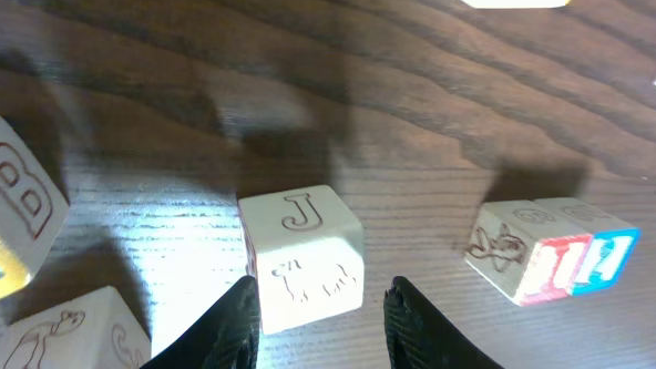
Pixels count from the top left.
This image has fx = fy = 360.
The dog cube at (616, 234) closer than 8.2 cm to the fingertips?
1: Yes 2: No
=> 2
